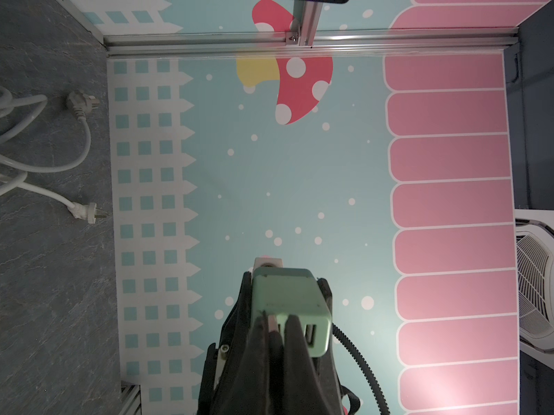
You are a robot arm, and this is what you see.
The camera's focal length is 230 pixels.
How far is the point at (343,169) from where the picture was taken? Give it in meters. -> 0.556
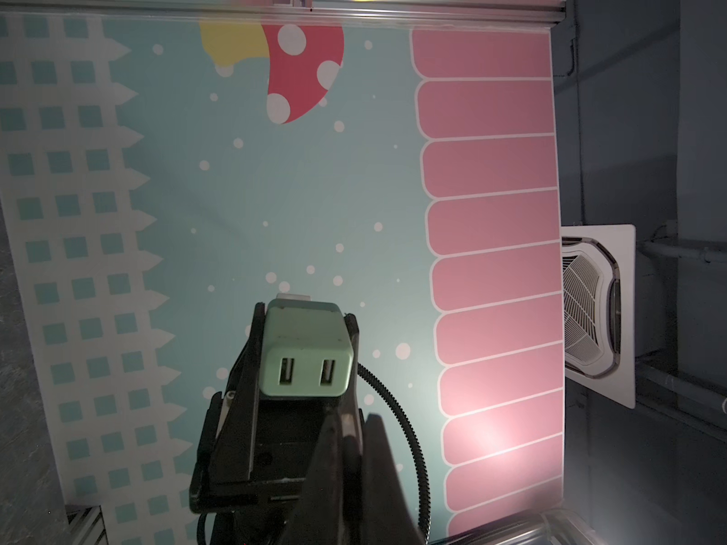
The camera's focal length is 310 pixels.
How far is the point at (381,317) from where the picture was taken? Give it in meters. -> 0.578
